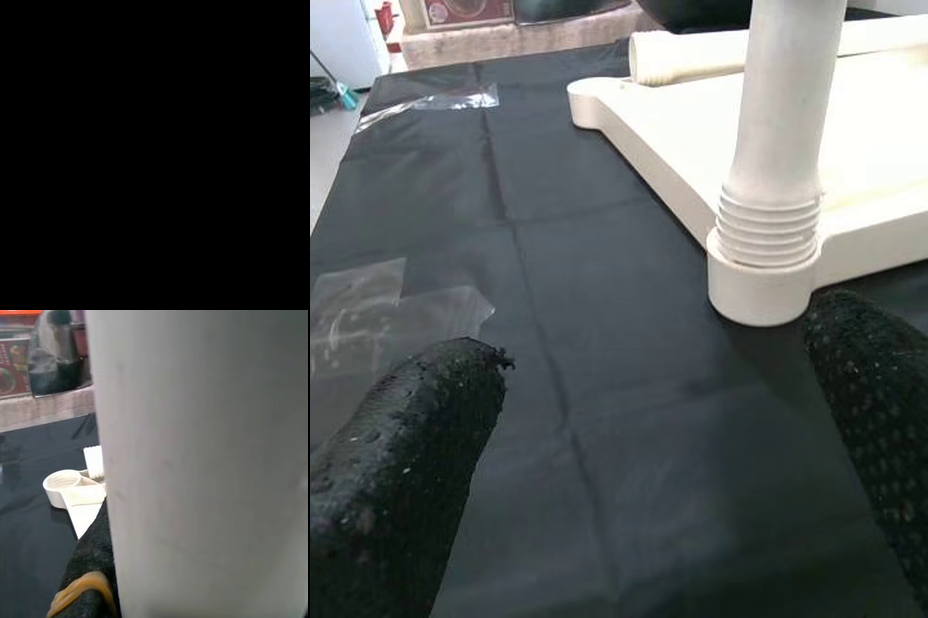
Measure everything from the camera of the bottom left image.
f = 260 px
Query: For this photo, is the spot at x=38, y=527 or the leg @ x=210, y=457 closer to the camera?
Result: leg @ x=210, y=457
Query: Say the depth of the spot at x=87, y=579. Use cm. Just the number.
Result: 6.3
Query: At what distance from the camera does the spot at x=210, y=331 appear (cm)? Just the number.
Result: 3.7
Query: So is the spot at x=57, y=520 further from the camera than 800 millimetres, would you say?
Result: no
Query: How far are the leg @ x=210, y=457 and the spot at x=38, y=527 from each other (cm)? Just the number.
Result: 36.0
